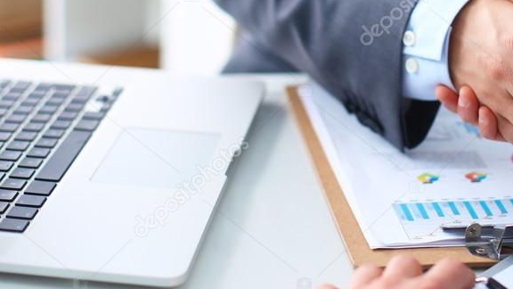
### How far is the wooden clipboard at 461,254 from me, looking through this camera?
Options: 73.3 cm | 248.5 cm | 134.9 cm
73.3 cm

